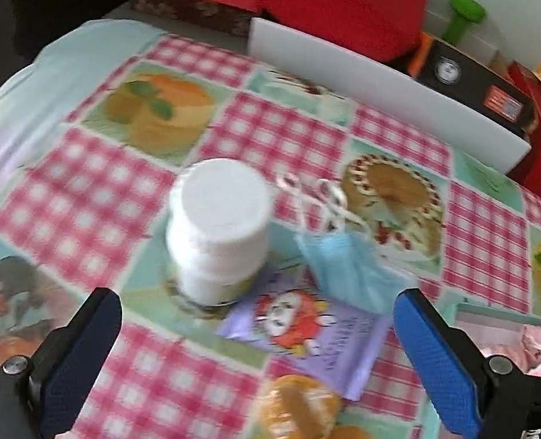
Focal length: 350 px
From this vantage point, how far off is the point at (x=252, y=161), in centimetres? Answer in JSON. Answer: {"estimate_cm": 31.0}
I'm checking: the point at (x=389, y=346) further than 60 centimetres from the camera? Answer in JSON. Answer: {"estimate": false}
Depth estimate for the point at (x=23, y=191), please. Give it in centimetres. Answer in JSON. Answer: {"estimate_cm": 24.3}
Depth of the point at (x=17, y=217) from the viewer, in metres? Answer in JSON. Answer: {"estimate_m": 0.232}
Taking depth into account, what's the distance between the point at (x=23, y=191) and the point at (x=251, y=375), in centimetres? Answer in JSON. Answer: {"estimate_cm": 23.5}
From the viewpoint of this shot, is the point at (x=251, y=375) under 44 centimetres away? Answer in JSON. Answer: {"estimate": true}
